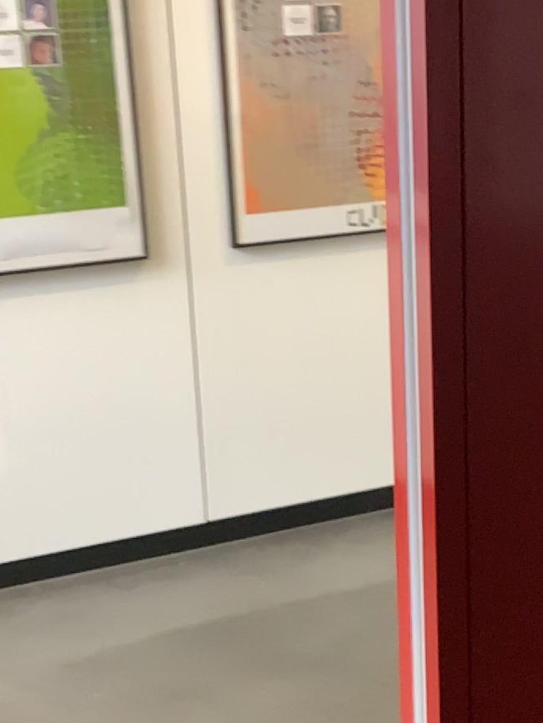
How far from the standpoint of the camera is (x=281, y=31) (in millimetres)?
3410

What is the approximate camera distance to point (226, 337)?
3603 mm

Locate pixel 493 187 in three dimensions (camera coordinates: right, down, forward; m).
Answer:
(0.12, -0.09, 0.70)

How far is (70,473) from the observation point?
11.7ft

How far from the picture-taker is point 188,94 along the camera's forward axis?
3376mm

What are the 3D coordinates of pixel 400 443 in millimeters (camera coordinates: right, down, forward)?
(73, 46, 746)

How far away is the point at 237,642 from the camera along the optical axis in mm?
3265

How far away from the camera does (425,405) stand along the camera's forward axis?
28.1 inches

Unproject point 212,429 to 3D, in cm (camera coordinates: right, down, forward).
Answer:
(-16, 19, 367)

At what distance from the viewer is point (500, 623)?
78cm

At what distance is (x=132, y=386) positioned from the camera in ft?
11.7

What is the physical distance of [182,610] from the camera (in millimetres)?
3425
